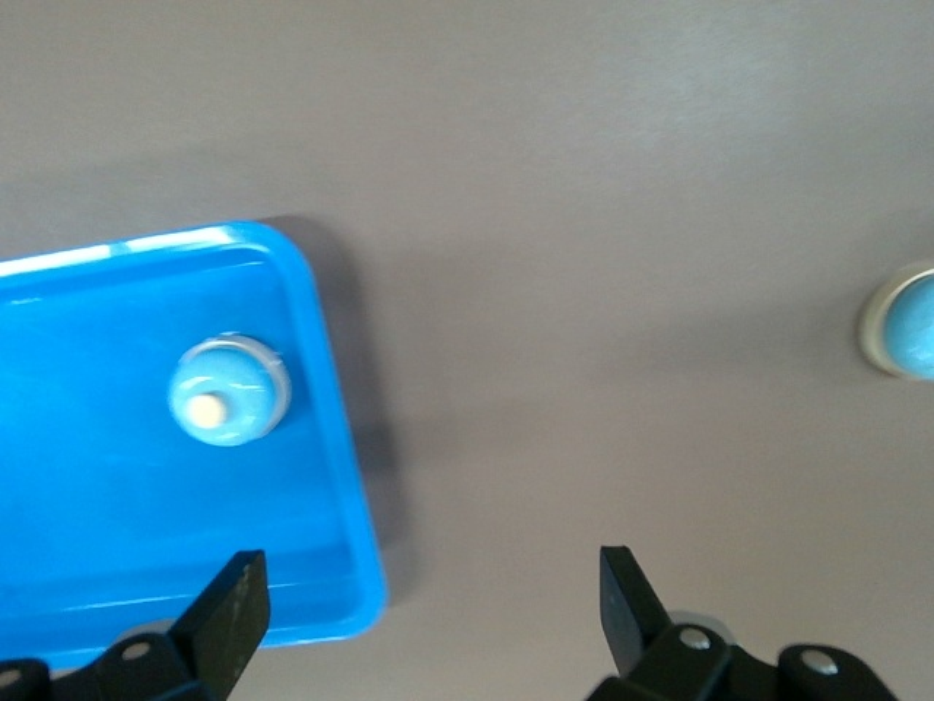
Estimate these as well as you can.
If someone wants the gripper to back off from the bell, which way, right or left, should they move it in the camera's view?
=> right
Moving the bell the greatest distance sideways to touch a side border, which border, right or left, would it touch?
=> right
